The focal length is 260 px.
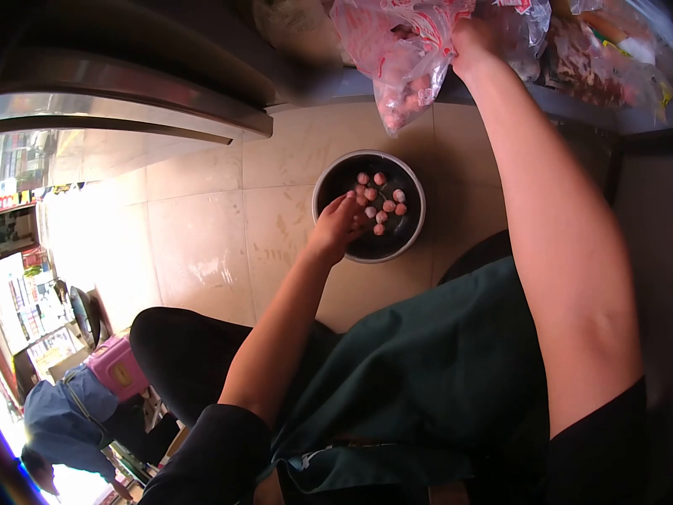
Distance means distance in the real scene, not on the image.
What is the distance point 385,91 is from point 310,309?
31.6cm

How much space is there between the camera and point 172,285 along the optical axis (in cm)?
84.2

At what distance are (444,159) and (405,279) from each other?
0.965 feet

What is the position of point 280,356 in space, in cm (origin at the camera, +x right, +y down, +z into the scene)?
(-7.7, 14.0, 32.3)

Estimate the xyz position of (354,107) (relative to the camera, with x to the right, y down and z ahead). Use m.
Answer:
(0.037, -0.331, 0.521)

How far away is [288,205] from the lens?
0.64m

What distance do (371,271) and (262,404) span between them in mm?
406

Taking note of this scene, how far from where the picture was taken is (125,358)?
0.70 metres

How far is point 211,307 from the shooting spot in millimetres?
797

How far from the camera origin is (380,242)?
0.59 metres

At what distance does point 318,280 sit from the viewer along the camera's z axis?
37.7 cm

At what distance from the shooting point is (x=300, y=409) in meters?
0.31

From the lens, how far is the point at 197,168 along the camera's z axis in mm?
690

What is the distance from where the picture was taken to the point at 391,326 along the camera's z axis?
0.33 m

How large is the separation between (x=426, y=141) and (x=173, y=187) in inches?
31.19

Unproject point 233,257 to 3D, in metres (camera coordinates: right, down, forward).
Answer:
(-0.307, 0.015, 0.729)
